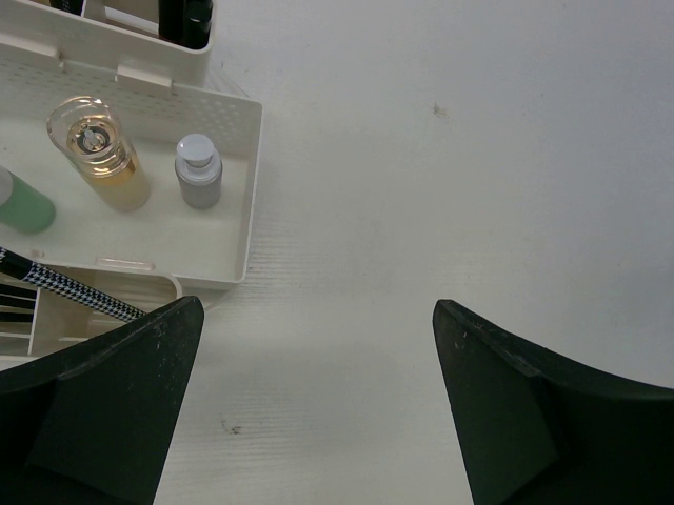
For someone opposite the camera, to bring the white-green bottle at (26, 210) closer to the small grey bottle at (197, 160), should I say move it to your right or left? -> left
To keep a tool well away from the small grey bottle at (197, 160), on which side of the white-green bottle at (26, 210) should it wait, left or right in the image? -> left
